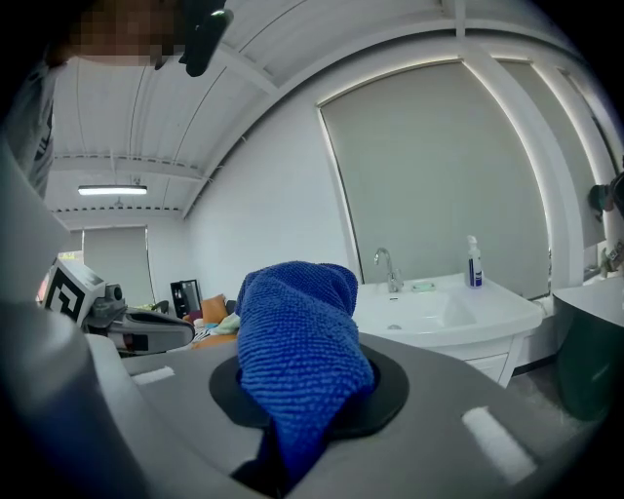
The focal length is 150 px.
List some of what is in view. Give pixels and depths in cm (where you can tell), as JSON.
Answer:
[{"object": "sink cabinet", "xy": [448, 326]}, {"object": "blue cloth", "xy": [297, 351], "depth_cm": 4.2}]

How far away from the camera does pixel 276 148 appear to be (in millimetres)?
1259

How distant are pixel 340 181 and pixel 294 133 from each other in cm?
65.7

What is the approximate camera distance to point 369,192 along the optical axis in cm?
100.3

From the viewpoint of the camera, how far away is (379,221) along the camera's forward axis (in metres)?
0.984

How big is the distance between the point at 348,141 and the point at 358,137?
0.285 ft

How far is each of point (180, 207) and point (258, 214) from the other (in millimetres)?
3079

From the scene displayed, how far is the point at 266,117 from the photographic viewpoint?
1.321 meters

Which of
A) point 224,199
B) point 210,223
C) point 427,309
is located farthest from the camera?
point 210,223

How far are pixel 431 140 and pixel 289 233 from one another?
1.301 m

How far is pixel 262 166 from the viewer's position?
4.510 feet

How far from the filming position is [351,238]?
1082 mm

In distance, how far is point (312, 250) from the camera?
3.653 ft

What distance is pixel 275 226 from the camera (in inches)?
51.67

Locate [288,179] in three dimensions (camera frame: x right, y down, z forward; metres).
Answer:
(-0.215, -0.633, 1.204)

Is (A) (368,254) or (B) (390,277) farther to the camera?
(A) (368,254)

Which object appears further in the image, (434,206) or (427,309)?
(434,206)

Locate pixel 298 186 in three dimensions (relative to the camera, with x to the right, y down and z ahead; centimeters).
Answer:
(-11.4, -53.7, 114.6)
